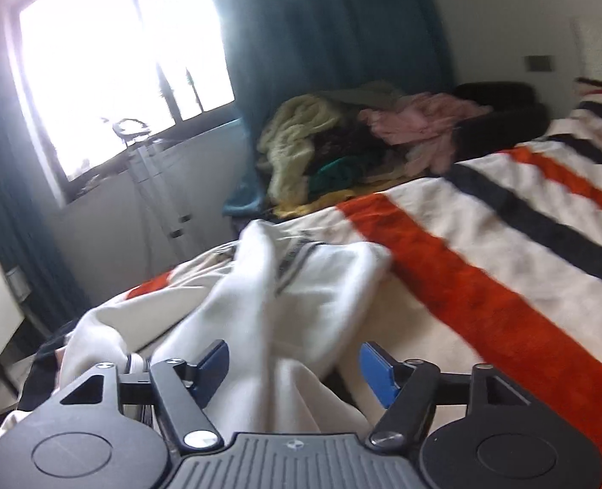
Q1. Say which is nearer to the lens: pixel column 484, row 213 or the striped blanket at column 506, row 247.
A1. The striped blanket at column 506, row 247

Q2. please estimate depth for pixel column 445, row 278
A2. 342 mm

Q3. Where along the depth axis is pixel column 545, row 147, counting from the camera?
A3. 557 mm

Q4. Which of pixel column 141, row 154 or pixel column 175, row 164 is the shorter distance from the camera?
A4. Pixel column 141, row 154

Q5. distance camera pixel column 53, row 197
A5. 1316 mm

